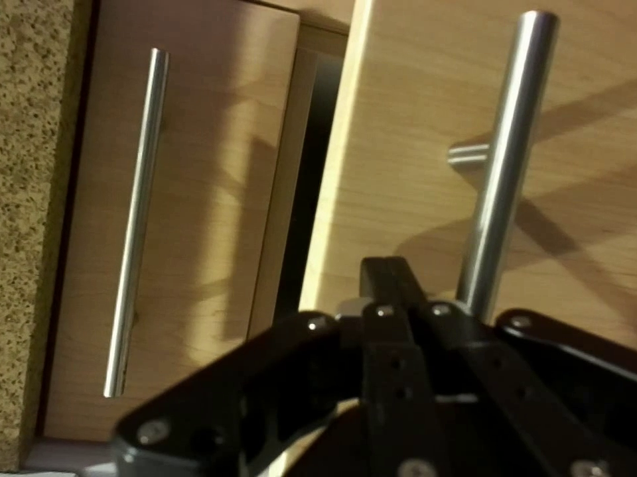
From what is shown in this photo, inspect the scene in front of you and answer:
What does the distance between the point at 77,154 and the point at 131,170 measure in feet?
0.106

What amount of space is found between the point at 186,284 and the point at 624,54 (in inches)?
10.32

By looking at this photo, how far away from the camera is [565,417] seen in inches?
3.21

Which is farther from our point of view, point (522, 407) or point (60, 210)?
point (60, 210)

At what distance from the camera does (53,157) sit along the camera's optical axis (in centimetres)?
26.5

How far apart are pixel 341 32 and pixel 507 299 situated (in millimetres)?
224

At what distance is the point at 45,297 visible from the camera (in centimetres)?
28.6

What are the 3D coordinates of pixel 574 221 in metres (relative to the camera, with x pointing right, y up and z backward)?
(0.099, 0.007, -0.193)

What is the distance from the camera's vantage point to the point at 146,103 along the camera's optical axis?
275 millimetres

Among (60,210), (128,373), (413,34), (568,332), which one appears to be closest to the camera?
(568,332)

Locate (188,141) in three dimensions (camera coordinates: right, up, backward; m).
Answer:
(-0.084, 0.062, -0.309)

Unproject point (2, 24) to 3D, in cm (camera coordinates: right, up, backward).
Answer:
(-16.7, 11.3, -25.1)

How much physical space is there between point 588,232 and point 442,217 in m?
0.060

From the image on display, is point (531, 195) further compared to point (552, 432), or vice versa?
point (531, 195)

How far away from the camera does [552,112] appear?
18.5 cm

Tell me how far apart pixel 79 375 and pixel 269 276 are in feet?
0.461

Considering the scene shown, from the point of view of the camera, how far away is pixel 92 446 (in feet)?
1.045

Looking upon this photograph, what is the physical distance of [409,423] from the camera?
8.0cm

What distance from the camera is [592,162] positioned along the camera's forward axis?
190 millimetres

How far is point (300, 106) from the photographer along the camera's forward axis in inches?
13.00

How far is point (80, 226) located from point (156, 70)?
109mm

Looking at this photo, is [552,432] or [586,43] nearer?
[552,432]

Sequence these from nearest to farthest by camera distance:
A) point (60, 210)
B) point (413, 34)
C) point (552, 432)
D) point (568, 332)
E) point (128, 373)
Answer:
point (552, 432) → point (568, 332) → point (413, 34) → point (60, 210) → point (128, 373)
